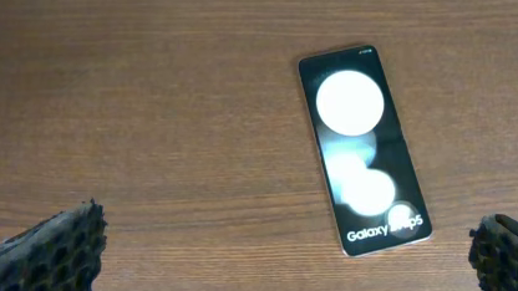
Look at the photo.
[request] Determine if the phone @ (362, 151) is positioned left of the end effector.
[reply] no
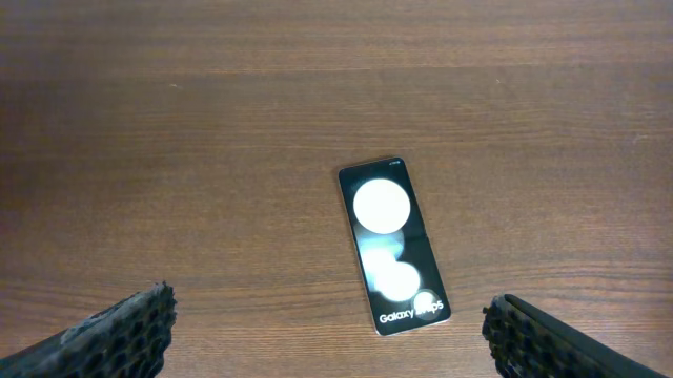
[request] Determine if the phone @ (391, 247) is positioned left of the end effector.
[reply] no
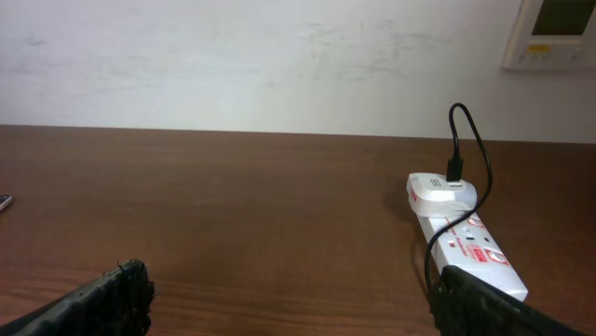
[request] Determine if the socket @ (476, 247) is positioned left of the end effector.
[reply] no
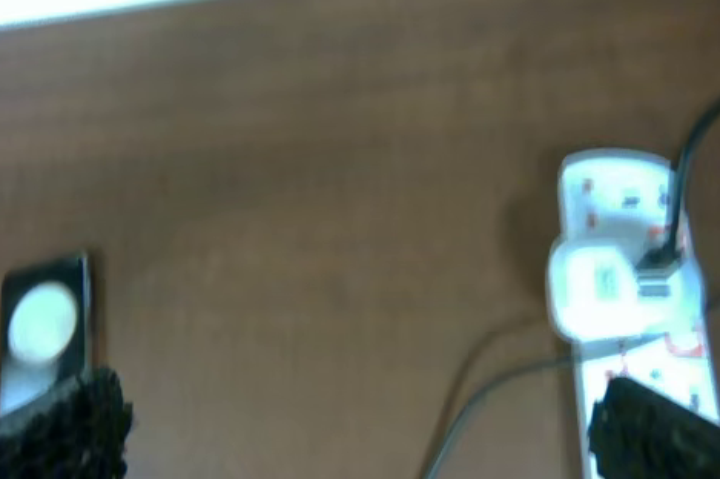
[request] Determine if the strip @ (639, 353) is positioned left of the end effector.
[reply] no
